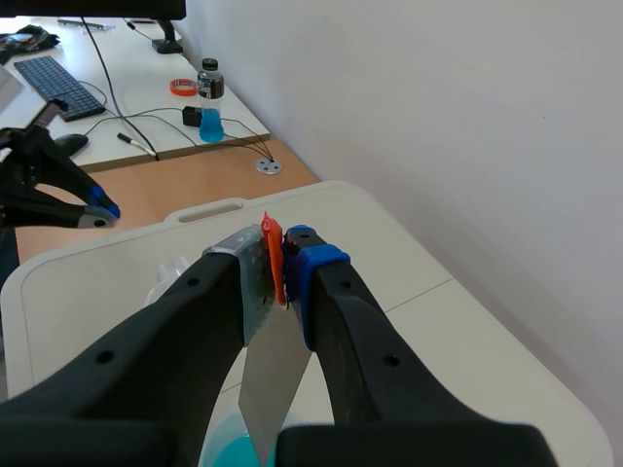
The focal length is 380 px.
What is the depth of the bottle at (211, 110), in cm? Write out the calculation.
Real size ≈ 22.6 cm
Opposite edges: (211, 58), (211, 142)
Apparent size = 142 - 58 = 84 px
Depth = focal length × real size / apparent size = 380 × 22.6 / 84 = 102.2 cm
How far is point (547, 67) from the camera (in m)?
0.508
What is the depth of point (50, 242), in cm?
75.8
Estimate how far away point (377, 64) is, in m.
0.755
